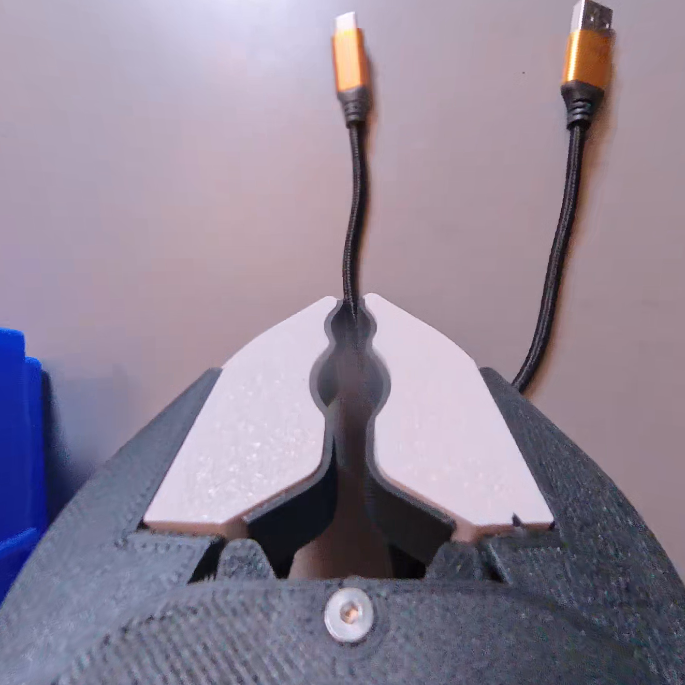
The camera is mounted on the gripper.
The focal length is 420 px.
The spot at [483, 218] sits 14.1 centimeters from the camera.
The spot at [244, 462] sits 7.4 centimeters from the camera.
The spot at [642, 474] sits 13.1 centimeters from the camera.
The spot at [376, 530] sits 14.4 centimeters from the camera.
